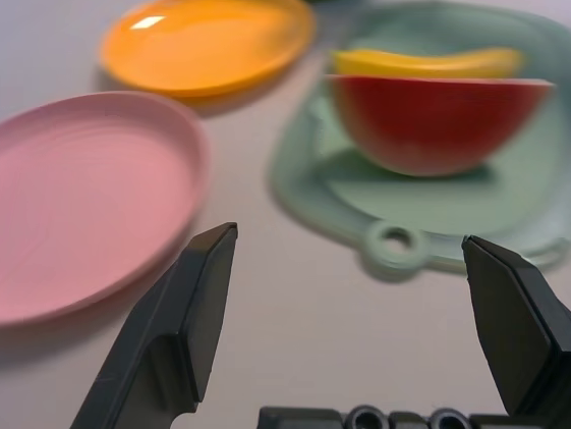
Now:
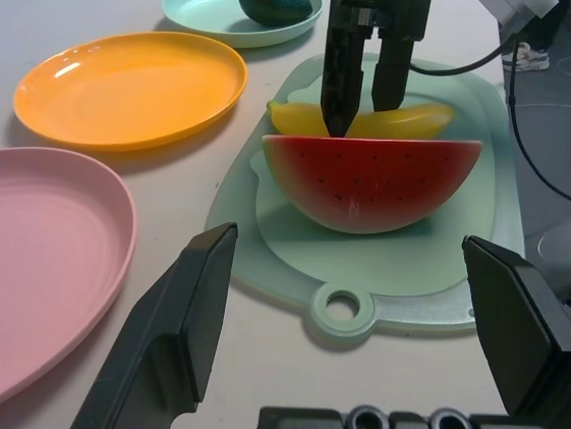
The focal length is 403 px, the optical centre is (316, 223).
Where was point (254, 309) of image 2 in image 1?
[313, 240]
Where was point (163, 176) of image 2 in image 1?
[231, 120]
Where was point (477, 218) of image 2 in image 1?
[543, 168]
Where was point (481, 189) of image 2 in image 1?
[548, 138]
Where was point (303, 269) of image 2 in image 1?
[360, 207]
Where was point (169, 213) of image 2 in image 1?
[237, 153]
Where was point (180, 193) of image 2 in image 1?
[247, 135]
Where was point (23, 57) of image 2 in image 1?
[107, 13]
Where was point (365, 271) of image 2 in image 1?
[421, 211]
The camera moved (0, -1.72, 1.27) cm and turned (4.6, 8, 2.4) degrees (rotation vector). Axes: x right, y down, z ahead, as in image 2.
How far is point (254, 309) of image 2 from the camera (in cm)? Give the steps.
Match in image 1: (313, 240)
Lens distortion: small
Corrected for the turn = (313, 240) rotated by (-4.6, -8, -2.4) degrees = (257, 274)
Disparity in y = 274 − 309 = -35 px
Pixels from centre = 274 − 223 = 51 px
Depth = (focal length × move down − pixels from centre × move ahead) ÷ disparity = (403 × (-1.72) − 51 × 1.27) ÷ (-35) = (-693.16 − 64.77) ÷ (-35) = -757.93 ÷ (-35) = 21.7 cm
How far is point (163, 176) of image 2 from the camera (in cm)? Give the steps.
Match in image 1: (231, 120)
Lens distortion: small
Corrected for the turn = (231, 120) rotated by (-4.6, -8, -2.4) degrees = (168, 155)
Disparity in y = 155 − 176 = -21 px
Pixels from centre = 155 − 223 = -68 px
Depth = (focal length × move down − pixels from centre × move ahead) ÷ disparity = (403 × (-1.72) − (-68) × 1.27) ÷ (-21) = (-693.16 − (-86.36)) ÷ (-21) = -606.8 ÷ (-21) = 28.9 cm
